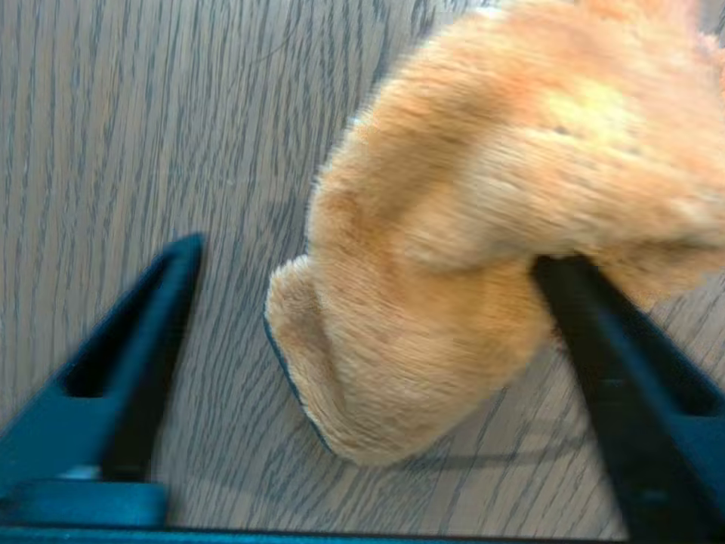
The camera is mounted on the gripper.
- How far is the surface at (198, 346) from where the picture was taken (metres)? Reply in plain English.
- Relative to the camera, the surface at (198, 346) sits at a depth of 0.19m.
- Is the camera more than 0.08m away from the floor at pixel (1, 150)? (yes/no)
- yes
- The surface at (285, 483) is how far from the camera (metres)? Reply in plain English.
- The surface at (285, 483) is at a depth of 0.20m.
- please estimate depth for the surface at (276, 139)
I need it in metres. Reply in plain English.
- Along the camera's viewing axis, the surface at (276, 139) is 0.16m out.
- What's the depth of the surface at (69, 374) in this frame (metres)? Reply in plain English.
- The z-distance from the camera to the surface at (69, 374) is 0.07m.
- Checking: how far is the surface at (19, 118) from my camera right now (metres)? Reply in plain English.
- Along the camera's viewing axis, the surface at (19, 118) is 0.17m out.
